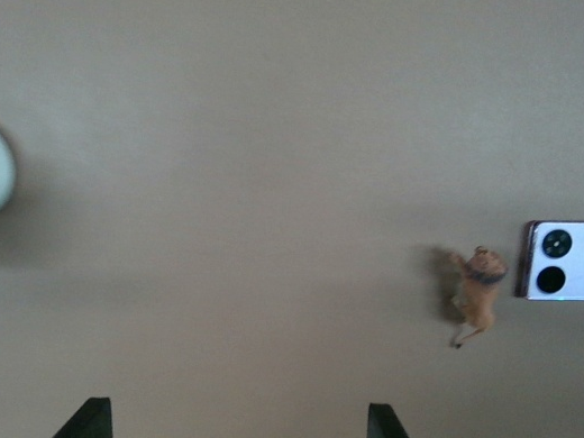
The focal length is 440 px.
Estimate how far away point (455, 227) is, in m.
0.473
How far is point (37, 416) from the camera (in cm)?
53.6
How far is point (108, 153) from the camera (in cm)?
46.4
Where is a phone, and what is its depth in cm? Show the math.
Position in the image: (562, 253)
Endpoints: (557, 300), (565, 221)
Span in pixels = √((565 - 557)² + (300 - 221)²) = 79 px
Real span ≈ 8.7 cm
Depth = focal length × real span / span in pixels = 440 × 8.7 / 79 = 48.5 cm
